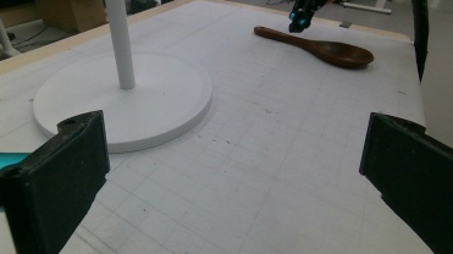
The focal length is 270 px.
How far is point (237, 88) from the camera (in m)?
0.361
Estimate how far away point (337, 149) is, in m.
0.270
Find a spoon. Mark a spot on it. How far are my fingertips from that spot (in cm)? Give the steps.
Where the fingertips would meet: pixel (230, 125), depth ≈ 11.4 cm
Spoon: pixel (347, 55), depth ≈ 44.4 cm
Forward = object depth − fingertip depth = 44.4 − 11.4 = 33.0 cm
Right of the fingertips ≈ 22.5 cm
Down from the fingertips ≈ -9.5 cm
Total distance = √(forward² + right² + down²) = √(33.0² + 22.5² + (-9.5)²) = 41.1 cm
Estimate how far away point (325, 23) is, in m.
0.627
